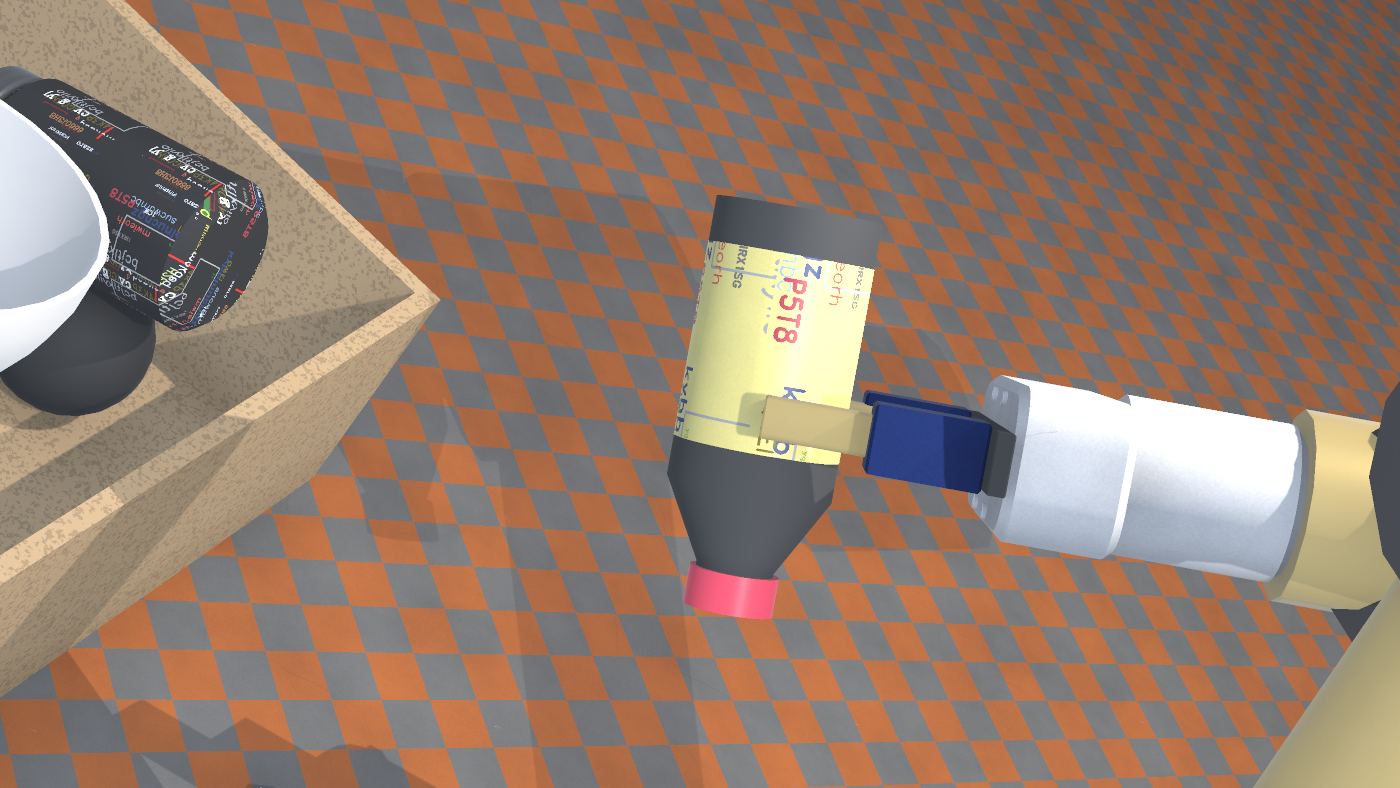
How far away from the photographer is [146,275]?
0.908 m

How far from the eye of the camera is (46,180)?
88.6cm

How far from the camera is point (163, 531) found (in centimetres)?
89.9

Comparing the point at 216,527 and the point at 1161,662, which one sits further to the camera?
the point at 1161,662

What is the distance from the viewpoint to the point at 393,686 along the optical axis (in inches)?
39.41

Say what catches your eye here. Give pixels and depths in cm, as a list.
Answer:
- bottle (746, 353): 76.3 cm

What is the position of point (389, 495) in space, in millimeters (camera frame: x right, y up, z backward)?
(-139, -45, -1075)

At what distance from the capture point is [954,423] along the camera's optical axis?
736mm

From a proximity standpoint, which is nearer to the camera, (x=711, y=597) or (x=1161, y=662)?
(x=711, y=597)

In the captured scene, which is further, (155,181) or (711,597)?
(155,181)

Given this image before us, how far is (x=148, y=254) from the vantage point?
0.905 meters

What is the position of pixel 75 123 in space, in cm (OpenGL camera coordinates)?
(-24.1, 10.4, -92.6)

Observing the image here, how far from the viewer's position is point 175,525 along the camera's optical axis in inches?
35.74

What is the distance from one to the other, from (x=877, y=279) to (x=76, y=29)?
0.563 metres

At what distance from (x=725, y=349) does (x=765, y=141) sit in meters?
0.708

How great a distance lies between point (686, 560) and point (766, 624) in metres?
0.050

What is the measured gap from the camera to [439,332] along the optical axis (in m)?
1.169

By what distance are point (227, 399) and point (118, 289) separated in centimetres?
13.6
